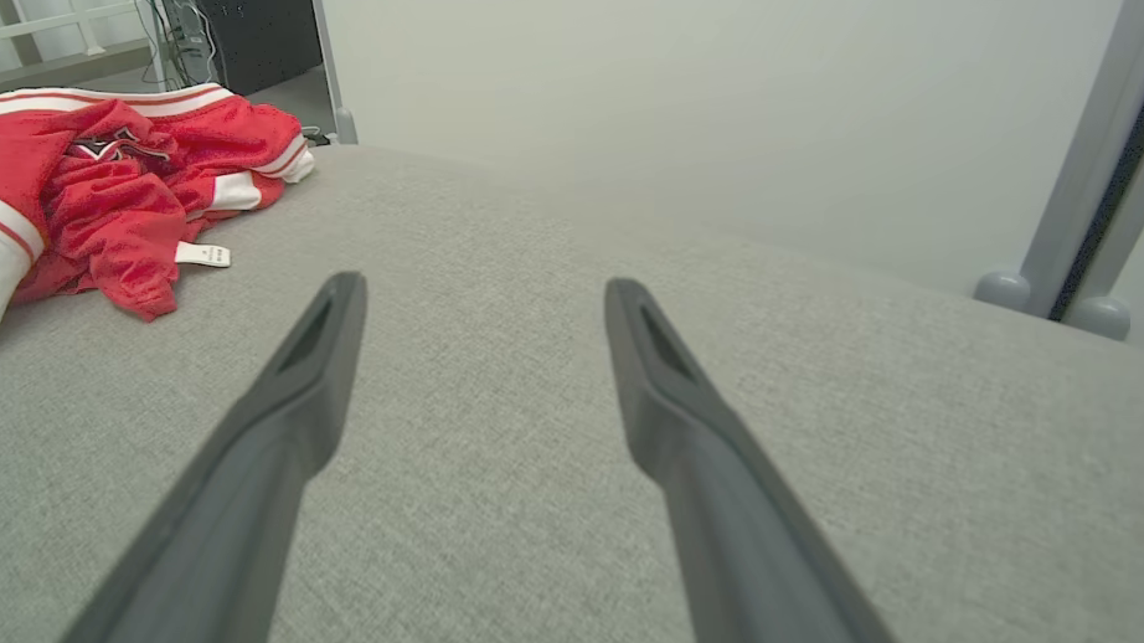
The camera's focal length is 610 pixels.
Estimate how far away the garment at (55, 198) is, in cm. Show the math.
Physical size ≈ 12.8 cm
Opposite edges: (21, 91), (84, 290)
Apparent size = sqrt((84 - 21)^2 + (290 - 91)^2) = 209 px
Depth = focal length * physical size / apparent size = 610 * 12.8 / 209 = 37.4 cm
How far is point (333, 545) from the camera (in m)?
0.207
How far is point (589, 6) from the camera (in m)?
0.698
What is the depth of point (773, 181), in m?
0.635
